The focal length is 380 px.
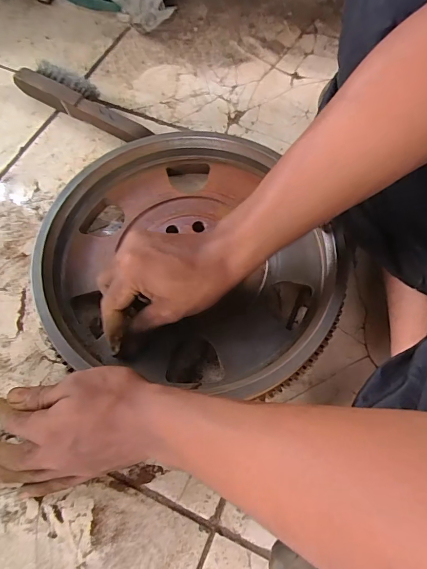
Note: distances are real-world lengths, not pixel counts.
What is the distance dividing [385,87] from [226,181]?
221 millimetres

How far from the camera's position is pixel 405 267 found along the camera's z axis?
337 millimetres

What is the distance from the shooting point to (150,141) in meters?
0.442

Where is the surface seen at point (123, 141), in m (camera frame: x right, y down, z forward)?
(-0.121, -0.192, 0.504)

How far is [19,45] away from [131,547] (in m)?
0.683

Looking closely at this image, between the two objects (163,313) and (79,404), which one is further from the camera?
(163,313)

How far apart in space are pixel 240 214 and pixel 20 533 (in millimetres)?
327

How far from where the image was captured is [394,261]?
1.114 feet

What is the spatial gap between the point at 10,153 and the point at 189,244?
33.4 cm

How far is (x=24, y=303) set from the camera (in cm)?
40.6

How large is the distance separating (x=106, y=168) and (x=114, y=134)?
0.098 meters

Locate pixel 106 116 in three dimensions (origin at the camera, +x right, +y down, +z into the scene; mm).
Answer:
(-135, -213, 474)

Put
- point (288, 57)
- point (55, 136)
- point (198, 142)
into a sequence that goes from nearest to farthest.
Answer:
point (198, 142), point (55, 136), point (288, 57)

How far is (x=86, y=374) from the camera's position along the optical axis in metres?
0.295

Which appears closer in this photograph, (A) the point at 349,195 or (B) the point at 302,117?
(A) the point at 349,195

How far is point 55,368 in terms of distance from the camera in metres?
0.377

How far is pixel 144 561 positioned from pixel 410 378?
25.9cm

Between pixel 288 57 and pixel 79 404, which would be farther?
pixel 288 57

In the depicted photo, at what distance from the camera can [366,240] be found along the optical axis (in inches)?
13.66

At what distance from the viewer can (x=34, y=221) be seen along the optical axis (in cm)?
44.9

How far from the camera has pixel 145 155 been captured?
0.443m

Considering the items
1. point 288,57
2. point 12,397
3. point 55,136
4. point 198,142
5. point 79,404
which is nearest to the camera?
point 79,404

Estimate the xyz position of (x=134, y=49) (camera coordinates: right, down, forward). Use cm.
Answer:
(-12.2, -36.6, 58.2)
